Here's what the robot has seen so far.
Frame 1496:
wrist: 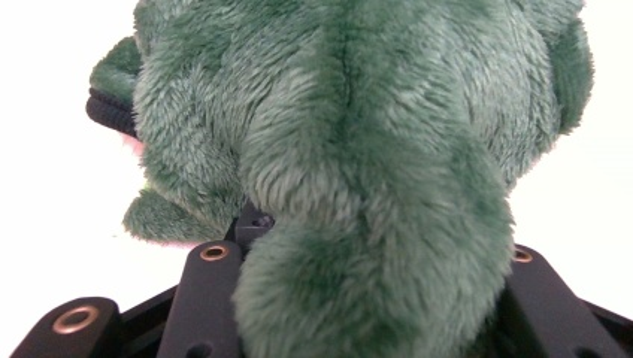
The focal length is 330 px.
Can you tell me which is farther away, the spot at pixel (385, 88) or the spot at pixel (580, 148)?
The spot at pixel (580, 148)
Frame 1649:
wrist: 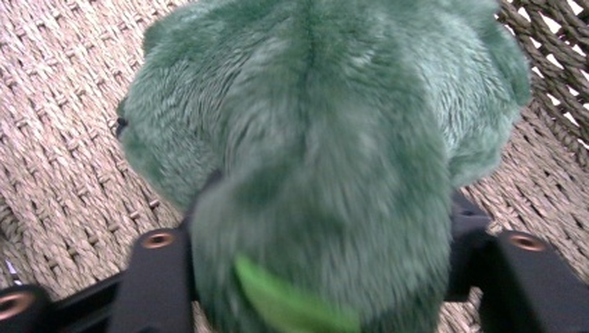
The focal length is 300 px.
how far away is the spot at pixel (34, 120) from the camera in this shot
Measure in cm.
Approx. 16.0 centimeters
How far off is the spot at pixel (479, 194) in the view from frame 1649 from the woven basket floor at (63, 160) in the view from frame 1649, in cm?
Approx. 21.4 centimeters
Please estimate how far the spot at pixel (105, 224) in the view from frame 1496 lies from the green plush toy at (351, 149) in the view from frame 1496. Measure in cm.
Approx. 9.9 centimeters
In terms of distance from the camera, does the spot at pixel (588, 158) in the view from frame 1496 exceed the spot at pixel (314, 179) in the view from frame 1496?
Yep
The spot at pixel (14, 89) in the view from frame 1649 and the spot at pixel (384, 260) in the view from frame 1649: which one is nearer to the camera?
The spot at pixel (384, 260) in the view from frame 1649
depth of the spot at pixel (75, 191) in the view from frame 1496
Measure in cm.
Approx. 11.9 centimeters
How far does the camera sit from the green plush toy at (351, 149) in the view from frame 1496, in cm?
Approx. 6.7 centimeters
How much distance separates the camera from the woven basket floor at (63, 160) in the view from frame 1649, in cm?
Approx. 15.5 centimeters
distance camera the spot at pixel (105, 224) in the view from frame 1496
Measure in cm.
Approx. 11.6 centimeters
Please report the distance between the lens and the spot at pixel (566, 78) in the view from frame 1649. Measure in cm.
Approx. 14.0 centimeters
